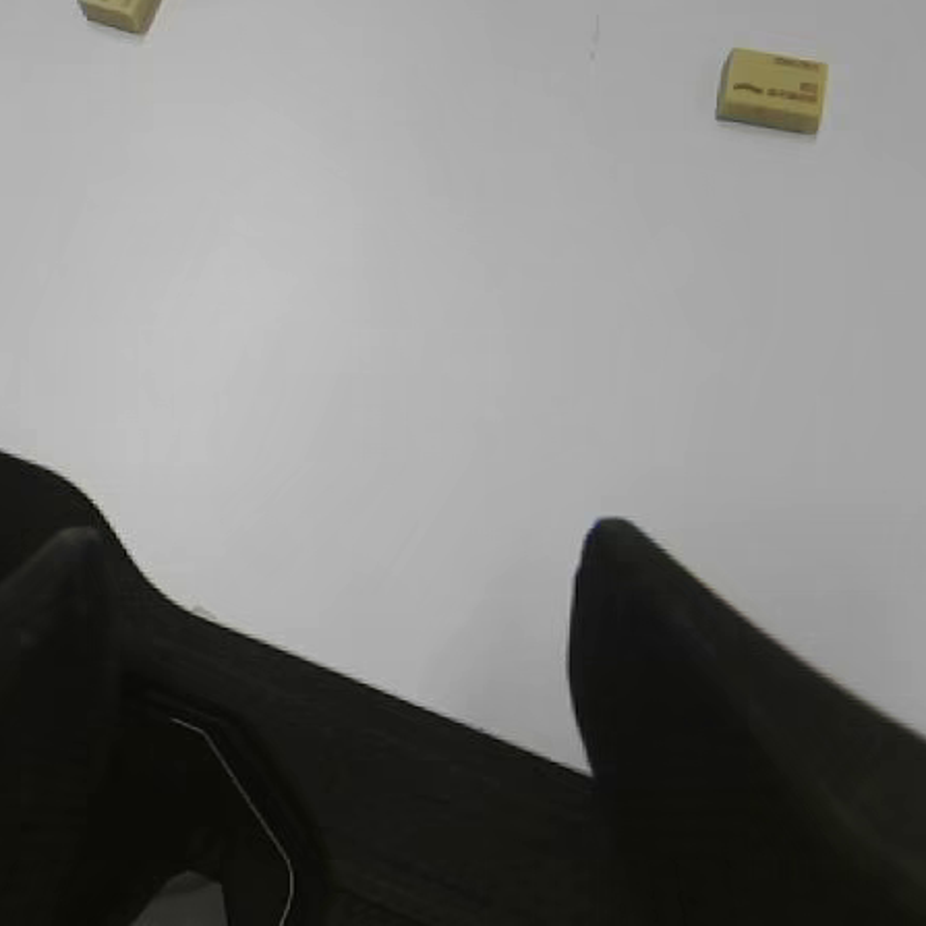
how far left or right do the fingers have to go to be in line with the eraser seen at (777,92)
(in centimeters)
Right: 14.7 centimeters

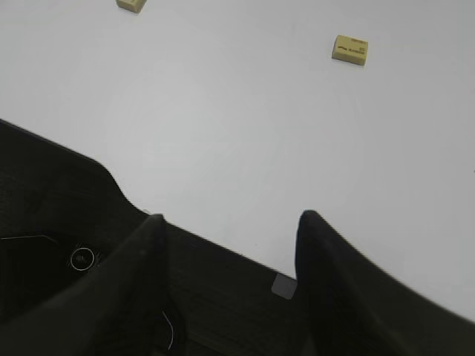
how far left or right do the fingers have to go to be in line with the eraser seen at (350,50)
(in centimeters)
Right: 11.9 centimeters

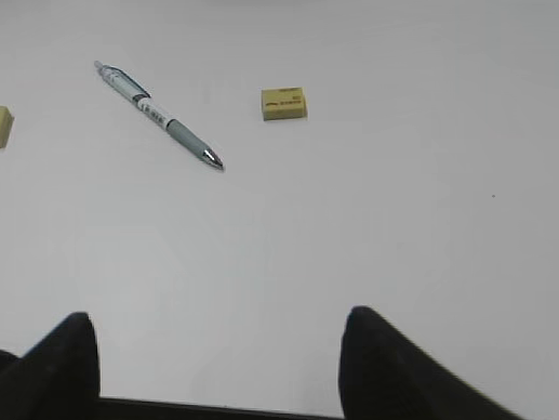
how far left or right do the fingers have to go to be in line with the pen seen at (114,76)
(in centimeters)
Left: 7.9 centimeters

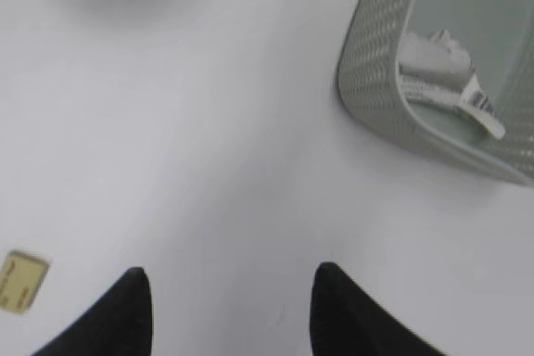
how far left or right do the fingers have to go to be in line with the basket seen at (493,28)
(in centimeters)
Right: 18.4 centimeters

